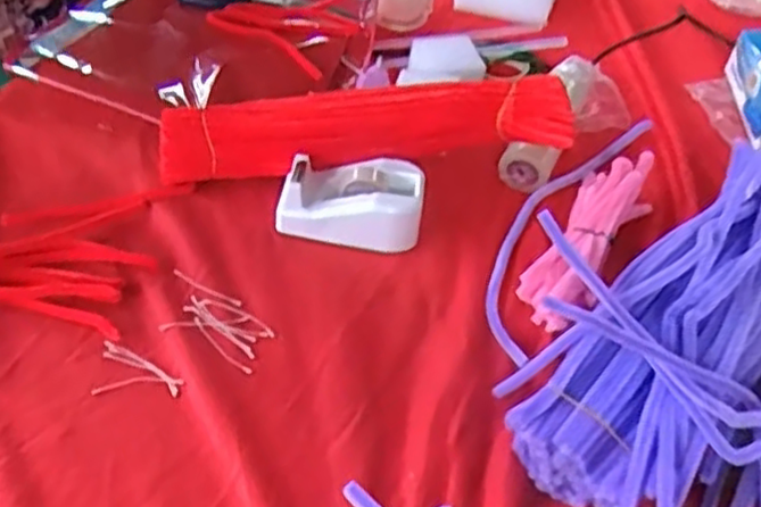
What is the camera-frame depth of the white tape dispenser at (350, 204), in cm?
55.6
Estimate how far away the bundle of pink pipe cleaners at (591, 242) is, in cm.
54.0
